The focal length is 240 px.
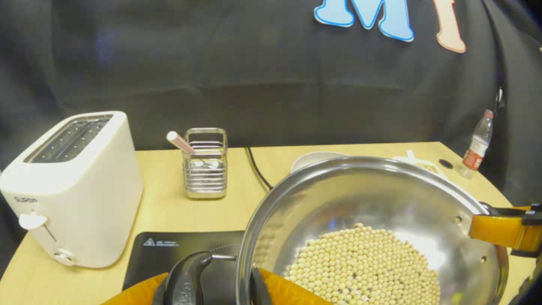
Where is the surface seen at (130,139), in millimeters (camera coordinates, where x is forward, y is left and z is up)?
(349, 233, 25)

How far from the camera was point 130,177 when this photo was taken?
13.24 inches

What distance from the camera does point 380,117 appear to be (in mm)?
705

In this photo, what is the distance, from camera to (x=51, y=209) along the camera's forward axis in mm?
162

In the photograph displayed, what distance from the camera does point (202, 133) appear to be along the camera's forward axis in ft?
1.498

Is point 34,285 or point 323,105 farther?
point 323,105

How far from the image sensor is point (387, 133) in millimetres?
741

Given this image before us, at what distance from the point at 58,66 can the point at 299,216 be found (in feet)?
2.042

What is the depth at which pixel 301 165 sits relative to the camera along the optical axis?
0.507m

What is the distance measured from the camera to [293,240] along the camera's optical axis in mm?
217

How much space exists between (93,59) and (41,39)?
172mm

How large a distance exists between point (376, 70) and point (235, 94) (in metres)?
0.429

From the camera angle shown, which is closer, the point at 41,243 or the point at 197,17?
the point at 41,243

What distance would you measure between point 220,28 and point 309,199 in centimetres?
46.1

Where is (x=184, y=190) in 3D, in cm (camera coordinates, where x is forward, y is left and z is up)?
(42.7, 16.3, -8.4)

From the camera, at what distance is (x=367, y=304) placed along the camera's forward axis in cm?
16.6

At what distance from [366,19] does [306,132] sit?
1.385ft

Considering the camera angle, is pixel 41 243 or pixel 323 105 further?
pixel 323 105

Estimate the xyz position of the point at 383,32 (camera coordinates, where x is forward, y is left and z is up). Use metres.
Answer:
(0.575, -0.361, 0.392)

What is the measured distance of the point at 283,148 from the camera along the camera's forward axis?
0.633 metres

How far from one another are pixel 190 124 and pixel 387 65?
0.614 meters
